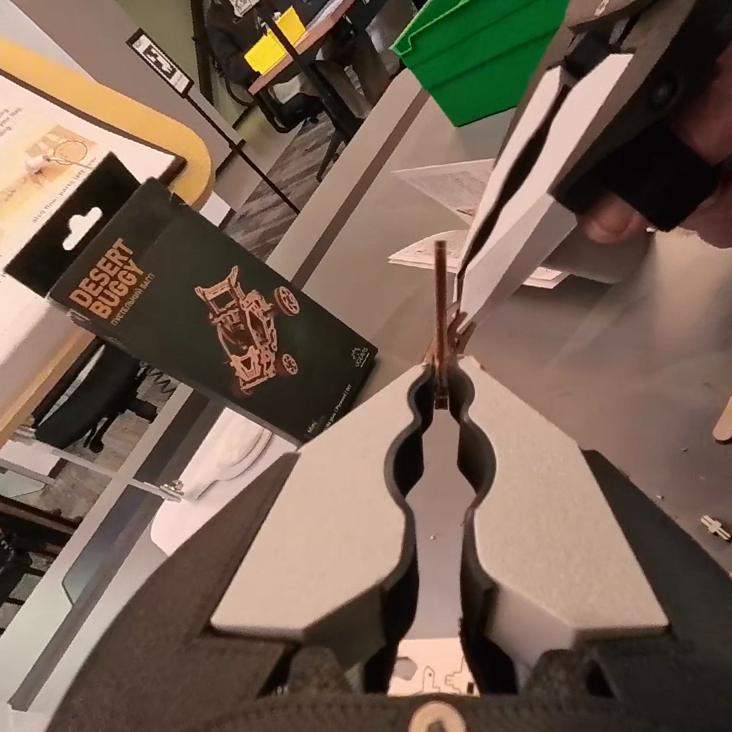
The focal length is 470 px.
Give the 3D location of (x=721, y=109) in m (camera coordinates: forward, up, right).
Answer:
(0.126, 0.073, 0.103)

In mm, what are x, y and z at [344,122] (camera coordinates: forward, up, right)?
(2220, 1055, -62)

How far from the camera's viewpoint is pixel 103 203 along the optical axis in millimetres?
320

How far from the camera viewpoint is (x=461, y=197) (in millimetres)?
340

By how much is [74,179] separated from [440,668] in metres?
0.387

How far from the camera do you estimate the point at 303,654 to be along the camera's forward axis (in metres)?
0.058

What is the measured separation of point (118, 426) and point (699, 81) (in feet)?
11.679

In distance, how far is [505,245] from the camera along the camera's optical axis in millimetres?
161

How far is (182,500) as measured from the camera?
0.452m

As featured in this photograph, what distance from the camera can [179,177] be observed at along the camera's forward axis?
37.4cm

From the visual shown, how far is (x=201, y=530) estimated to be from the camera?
3.18 inches

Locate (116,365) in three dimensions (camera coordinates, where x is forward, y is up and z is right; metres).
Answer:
(1.832, -0.020, -0.854)

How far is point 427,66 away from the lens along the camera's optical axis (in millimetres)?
503

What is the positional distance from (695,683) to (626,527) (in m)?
0.025

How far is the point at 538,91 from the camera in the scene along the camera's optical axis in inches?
7.17
